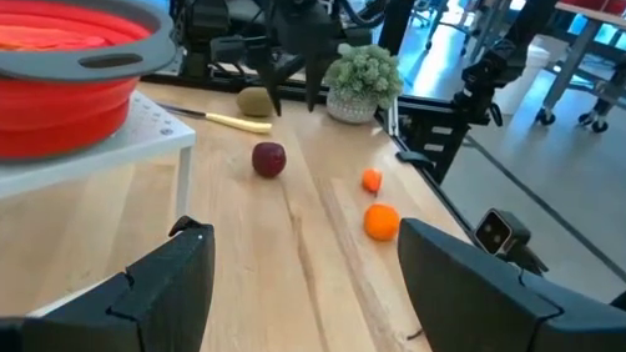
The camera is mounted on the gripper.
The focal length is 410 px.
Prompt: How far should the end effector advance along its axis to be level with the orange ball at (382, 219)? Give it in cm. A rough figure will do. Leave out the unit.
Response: 32

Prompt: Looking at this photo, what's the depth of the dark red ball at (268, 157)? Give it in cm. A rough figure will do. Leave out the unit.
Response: 53

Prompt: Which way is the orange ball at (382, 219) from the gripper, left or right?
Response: right

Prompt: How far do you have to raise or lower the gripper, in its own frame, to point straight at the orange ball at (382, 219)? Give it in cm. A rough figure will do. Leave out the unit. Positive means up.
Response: -16

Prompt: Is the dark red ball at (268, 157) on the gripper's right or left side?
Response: left

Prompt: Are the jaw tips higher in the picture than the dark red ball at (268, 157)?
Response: no

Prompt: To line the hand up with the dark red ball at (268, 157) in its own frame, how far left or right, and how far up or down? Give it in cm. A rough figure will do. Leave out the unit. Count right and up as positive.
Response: (-1, -12)

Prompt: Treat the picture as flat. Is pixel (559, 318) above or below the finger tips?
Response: below

